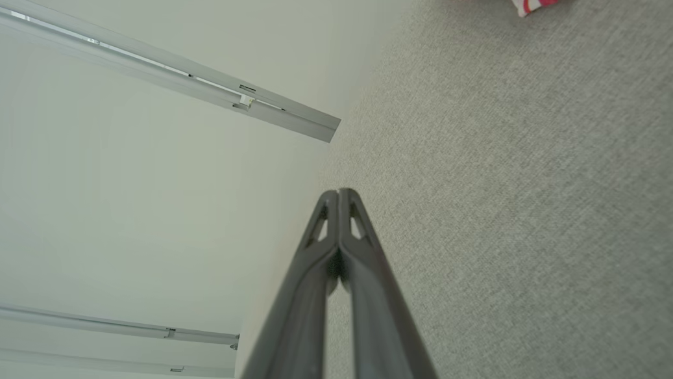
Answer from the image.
Comparing the spot at (x=387, y=216) and the spot at (x=338, y=218), the more distant object is the spot at (x=387, y=216).
In the real scene, the spot at (x=481, y=212) and the spot at (x=338, y=218) are separated by 4.6 in, point to point.
In this image, the depth of the spot at (x=655, y=45) is roughly 4.8 in.
In this photo, of the spot at (x=481, y=212) and the spot at (x=581, y=155), the one closer to the camera is the spot at (x=581, y=155).
In this image, the depth of the spot at (x=423, y=254) is roughly 8.2 in.
In camera coordinates, the spot at (x=564, y=355) has a depth of 5.1 in.
